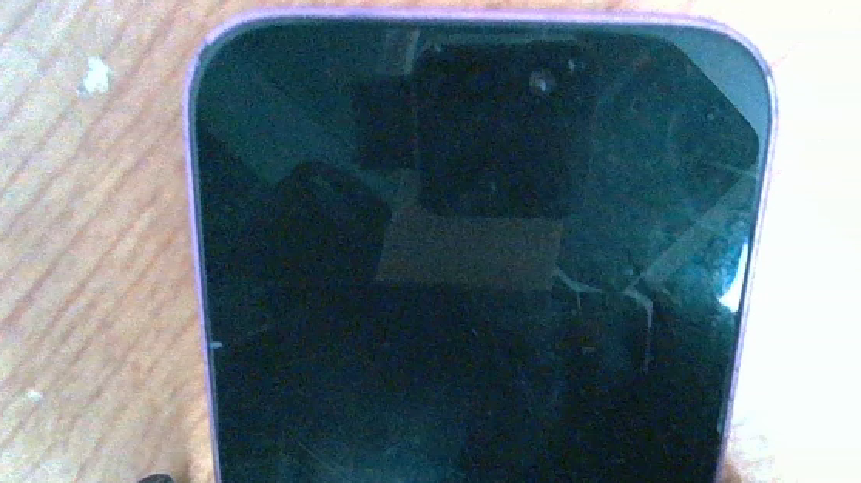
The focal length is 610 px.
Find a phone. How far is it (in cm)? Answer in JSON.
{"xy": [476, 224], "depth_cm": 7.6}
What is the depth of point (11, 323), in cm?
8.9
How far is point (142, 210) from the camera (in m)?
0.09
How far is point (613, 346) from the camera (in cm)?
8.0
